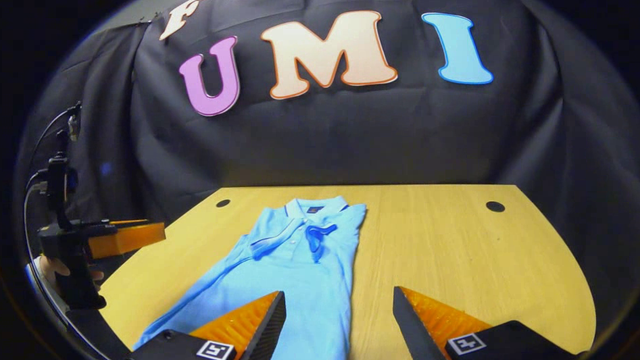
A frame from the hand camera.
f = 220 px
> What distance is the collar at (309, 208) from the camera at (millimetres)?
Maybe 591 mm.
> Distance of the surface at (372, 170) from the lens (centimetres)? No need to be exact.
Estimated at 64 cm.
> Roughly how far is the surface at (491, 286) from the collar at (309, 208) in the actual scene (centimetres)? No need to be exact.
49 cm or so.
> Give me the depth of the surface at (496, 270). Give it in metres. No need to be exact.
About 0.25 m from the camera.
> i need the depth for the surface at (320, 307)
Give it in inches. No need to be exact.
Depth: 10 in.
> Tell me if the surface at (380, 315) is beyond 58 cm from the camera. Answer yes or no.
no
